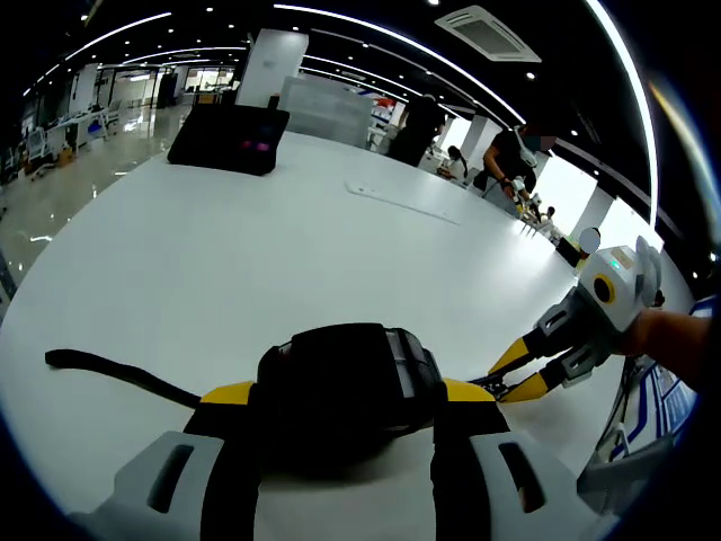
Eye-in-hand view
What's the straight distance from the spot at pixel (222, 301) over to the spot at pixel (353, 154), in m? 0.767
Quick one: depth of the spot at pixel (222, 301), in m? 0.173
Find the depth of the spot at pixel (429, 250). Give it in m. 0.374
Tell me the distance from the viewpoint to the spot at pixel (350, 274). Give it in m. 0.256
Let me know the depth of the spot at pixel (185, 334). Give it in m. 0.138
